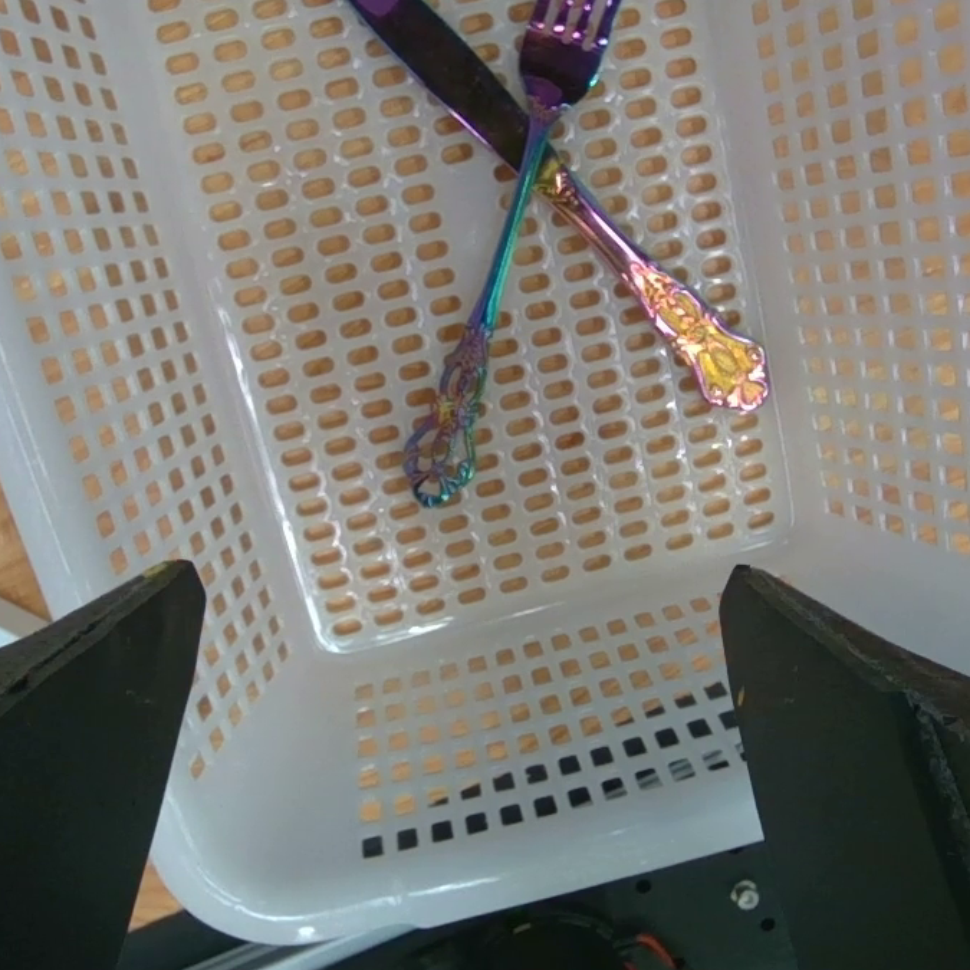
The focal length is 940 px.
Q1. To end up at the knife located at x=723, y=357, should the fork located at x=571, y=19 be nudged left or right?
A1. Right

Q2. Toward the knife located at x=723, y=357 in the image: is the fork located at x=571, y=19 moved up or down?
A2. Down

